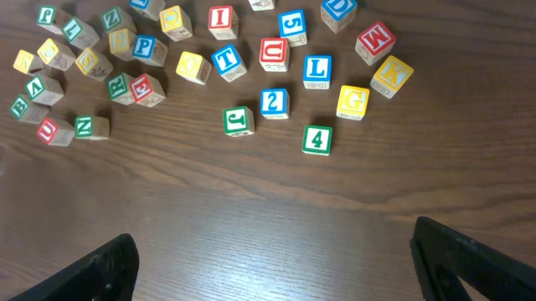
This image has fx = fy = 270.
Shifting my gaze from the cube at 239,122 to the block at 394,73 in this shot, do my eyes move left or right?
Right.

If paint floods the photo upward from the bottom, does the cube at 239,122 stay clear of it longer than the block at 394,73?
No.

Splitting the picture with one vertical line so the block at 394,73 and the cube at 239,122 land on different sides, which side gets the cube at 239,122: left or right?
Left.

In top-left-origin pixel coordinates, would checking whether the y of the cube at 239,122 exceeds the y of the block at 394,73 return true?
Yes.

